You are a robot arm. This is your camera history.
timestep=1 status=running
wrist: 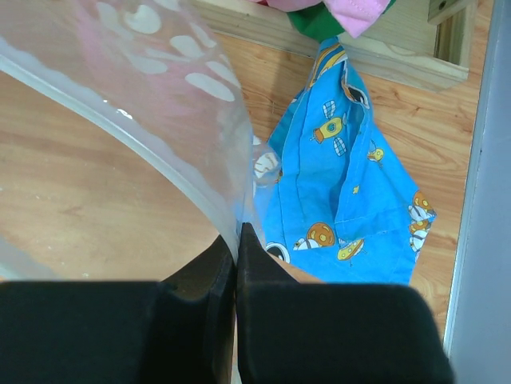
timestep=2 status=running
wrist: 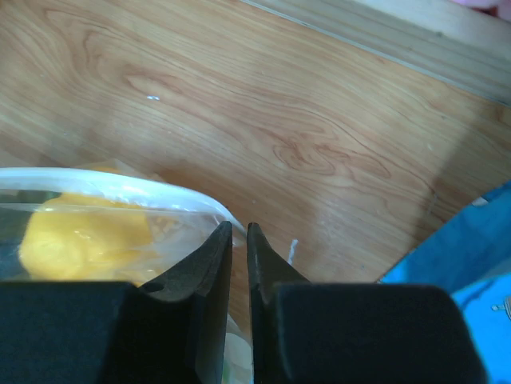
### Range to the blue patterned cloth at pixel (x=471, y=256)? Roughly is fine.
about 20 cm

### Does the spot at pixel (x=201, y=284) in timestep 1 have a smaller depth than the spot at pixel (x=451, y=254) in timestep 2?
yes

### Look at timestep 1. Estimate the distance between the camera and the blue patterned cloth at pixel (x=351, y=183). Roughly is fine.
about 38 cm

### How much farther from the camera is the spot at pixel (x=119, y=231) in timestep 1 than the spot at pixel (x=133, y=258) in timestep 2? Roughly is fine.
17 cm

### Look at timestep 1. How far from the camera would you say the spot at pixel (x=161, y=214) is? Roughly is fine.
about 36 cm

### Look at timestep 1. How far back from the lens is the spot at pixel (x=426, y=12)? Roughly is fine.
about 44 cm

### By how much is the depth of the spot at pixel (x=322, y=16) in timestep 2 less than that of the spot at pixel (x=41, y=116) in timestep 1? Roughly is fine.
14 cm

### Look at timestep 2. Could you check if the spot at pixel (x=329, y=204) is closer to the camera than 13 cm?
no

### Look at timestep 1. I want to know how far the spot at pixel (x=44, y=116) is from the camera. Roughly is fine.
about 33 cm

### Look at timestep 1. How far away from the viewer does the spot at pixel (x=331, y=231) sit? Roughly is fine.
about 38 cm

